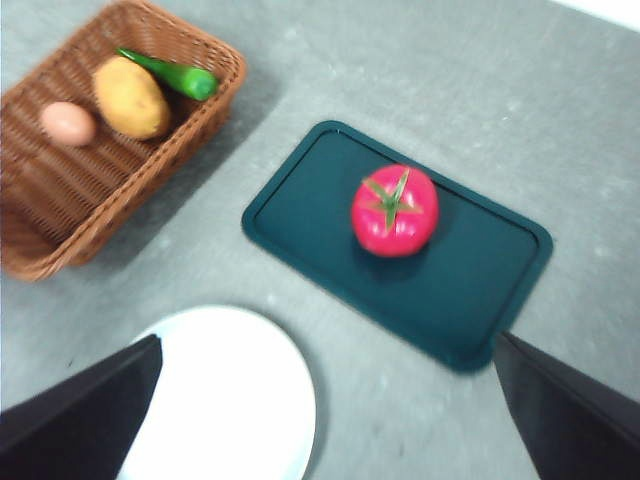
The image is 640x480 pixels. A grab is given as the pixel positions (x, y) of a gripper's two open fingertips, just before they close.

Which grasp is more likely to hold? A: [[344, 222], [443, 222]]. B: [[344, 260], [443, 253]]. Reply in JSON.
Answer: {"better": "A", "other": "slips"}

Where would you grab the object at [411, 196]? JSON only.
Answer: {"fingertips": [[343, 206], [446, 221]]}

